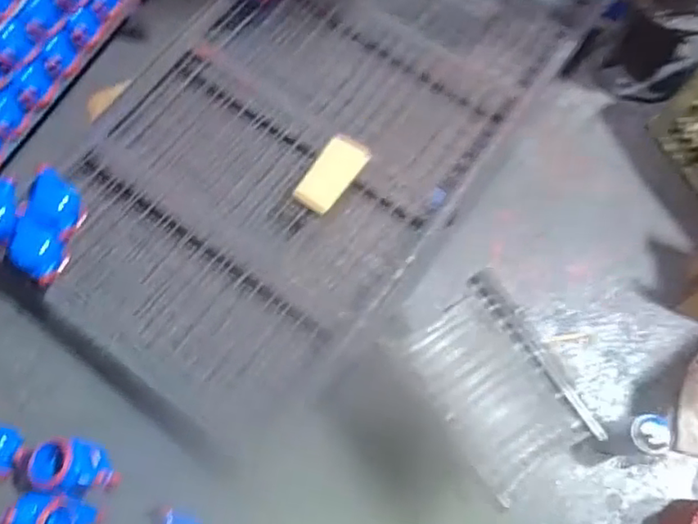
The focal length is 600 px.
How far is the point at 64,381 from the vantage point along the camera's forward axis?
3.969 feet

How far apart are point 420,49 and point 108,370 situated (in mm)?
928

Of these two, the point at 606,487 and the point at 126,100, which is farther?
the point at 126,100

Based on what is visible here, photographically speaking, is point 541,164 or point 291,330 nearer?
point 291,330

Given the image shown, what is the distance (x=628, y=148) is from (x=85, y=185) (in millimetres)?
1156

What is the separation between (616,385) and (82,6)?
50.17 inches

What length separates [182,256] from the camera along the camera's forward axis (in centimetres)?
116.7

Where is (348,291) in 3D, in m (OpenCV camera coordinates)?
(-0.003, 0.058, 1.158)

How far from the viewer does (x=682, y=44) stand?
4.208 ft

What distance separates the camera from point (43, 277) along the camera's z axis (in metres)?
1.06

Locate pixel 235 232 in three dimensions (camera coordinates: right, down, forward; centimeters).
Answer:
(-22.2, -5.5, 116.4)

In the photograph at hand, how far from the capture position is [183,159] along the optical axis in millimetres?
1225

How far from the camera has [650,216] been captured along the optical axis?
4.446 feet

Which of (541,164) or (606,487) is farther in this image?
(541,164)

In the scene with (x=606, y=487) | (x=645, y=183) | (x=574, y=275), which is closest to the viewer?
(x=606, y=487)

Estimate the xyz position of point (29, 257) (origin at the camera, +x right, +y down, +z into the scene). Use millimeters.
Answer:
(-581, -7, 1076)

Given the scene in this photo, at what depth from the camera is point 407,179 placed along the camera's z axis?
46.58 inches

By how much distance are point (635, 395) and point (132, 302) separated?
38.99 inches

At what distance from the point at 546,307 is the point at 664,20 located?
1.900 ft

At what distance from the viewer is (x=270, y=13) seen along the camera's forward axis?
1303 mm

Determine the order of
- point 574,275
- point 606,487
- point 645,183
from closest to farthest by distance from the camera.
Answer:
point 606,487, point 574,275, point 645,183

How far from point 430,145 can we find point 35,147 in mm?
840

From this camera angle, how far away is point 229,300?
1.15m
